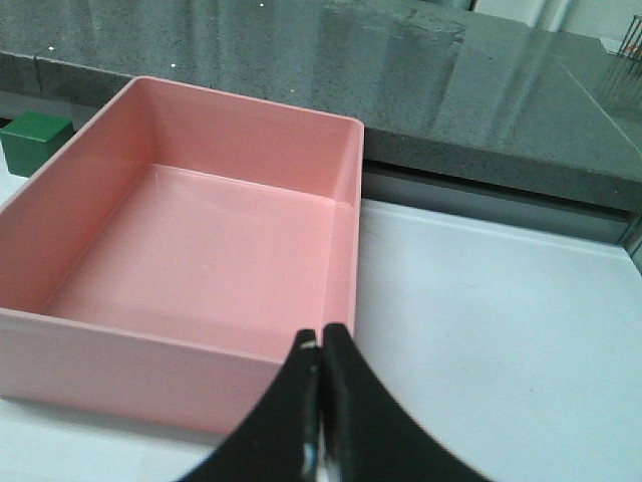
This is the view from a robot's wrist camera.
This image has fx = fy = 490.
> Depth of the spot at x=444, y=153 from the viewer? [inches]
21.5 in.
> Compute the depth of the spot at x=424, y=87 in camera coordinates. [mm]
654 mm.
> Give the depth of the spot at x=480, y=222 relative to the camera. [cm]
60.3 cm.
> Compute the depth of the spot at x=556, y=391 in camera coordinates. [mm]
423 mm.
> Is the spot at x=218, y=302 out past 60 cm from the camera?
No.
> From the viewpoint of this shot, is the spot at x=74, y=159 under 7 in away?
No.
